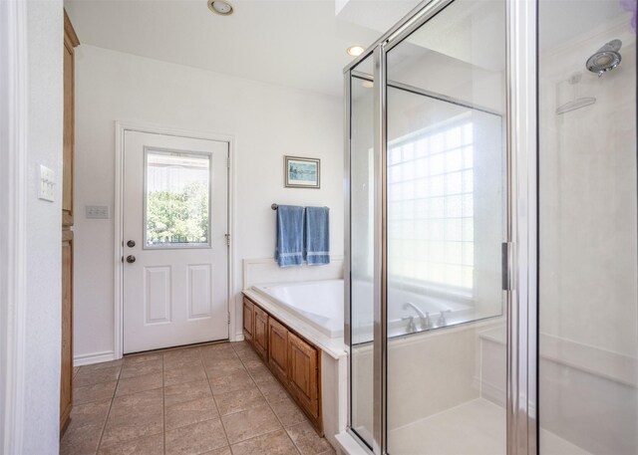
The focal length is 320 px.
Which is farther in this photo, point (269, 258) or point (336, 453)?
point (269, 258)

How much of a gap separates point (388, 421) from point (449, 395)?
28cm

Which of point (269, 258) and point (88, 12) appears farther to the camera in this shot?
point (269, 258)

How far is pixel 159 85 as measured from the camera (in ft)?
9.23

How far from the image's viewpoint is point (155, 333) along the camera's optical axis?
278cm

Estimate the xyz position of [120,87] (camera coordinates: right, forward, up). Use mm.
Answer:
(-1644, 2680, 1162)

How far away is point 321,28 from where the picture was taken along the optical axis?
2355 mm

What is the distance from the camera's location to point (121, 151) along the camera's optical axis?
267 centimetres

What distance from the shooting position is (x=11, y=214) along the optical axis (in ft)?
2.75

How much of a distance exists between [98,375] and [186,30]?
2.59 meters

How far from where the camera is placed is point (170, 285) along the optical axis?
2.84 meters

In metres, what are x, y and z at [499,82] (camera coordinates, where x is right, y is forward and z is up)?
(0.56, 1.01, 0.45)

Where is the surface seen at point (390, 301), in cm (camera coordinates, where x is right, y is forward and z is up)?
(32, 143, -33)

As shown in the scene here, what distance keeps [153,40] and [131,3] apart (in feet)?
1.34

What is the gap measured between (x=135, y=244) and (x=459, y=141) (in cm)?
258

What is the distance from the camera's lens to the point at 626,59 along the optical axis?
3.10ft

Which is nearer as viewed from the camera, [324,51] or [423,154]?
[423,154]

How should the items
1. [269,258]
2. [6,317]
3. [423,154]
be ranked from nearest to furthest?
[6,317], [423,154], [269,258]

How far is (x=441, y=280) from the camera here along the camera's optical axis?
142 cm

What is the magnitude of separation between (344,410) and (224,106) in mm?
2711

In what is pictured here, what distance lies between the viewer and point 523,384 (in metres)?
0.88

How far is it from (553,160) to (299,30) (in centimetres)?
207

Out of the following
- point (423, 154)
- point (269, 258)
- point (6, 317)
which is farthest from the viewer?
point (269, 258)
